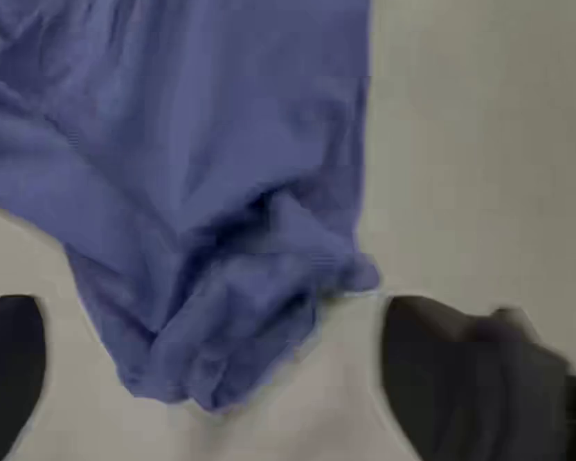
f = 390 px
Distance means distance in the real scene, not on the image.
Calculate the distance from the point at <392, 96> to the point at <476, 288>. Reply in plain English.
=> Roughly 9.6 cm.
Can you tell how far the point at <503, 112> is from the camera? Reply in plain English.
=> That's 18.1 cm.
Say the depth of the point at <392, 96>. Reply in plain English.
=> Somewhere near 16.9 cm.
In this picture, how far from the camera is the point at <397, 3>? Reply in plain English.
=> It's 17.3 cm away.
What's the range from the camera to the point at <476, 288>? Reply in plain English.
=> Close to 17.2 cm.
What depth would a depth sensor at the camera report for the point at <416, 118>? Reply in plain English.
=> The point at <416, 118> sits about 17.0 cm away.
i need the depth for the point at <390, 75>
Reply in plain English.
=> 16.9 cm.
